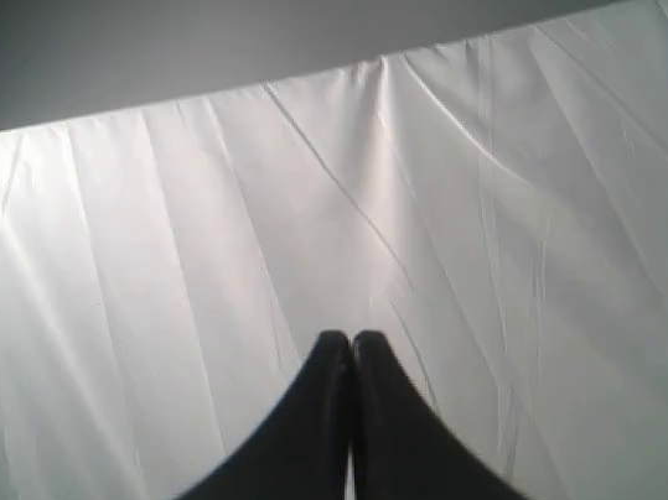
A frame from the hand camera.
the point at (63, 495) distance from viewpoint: 709mm
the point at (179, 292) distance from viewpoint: 669mm
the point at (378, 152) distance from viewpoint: 633mm
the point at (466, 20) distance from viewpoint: 736mm
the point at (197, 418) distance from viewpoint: 655mm
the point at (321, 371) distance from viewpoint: 98mm
